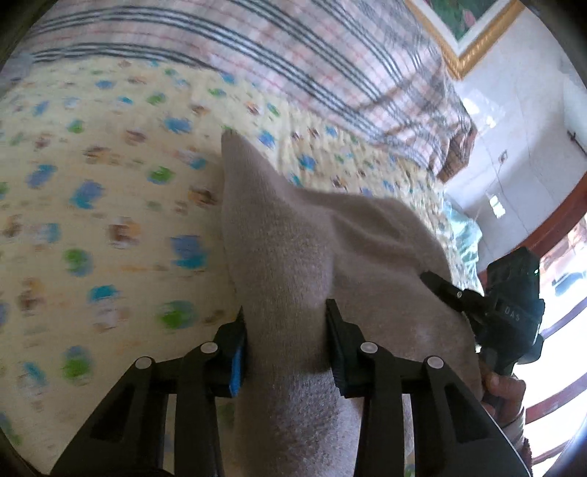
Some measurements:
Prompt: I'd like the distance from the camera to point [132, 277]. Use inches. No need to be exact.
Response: It's roughly 5 inches from the lens.

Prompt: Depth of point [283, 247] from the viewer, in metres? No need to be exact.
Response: Point [283, 247] sits about 0.12 metres away.

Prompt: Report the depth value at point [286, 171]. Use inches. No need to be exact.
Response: Approximately 12 inches.

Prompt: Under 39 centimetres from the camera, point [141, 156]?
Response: yes

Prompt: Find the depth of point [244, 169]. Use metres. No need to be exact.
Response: Maybe 0.16 metres.

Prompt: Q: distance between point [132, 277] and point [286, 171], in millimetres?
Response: About 239 millimetres, straight-line.

